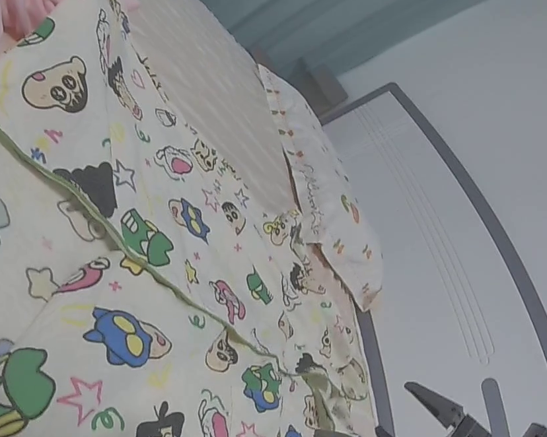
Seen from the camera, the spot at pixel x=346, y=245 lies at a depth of 77.1 centimetres.
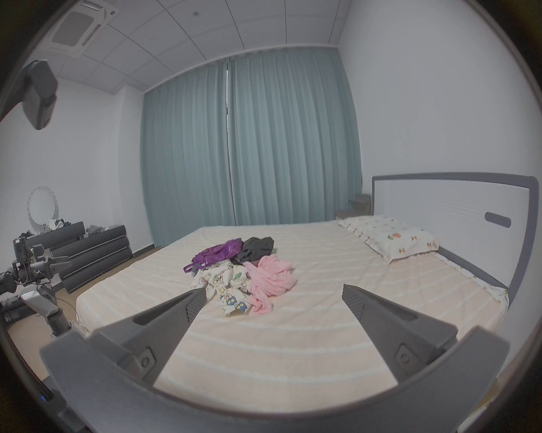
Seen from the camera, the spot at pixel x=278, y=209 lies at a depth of 179.4 centimetres.
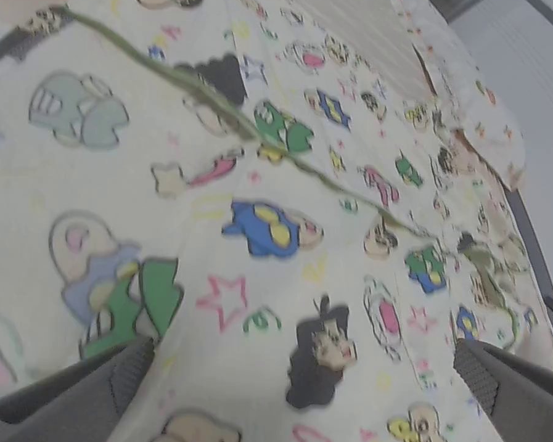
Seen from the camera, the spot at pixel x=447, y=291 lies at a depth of 25.6 centimetres.
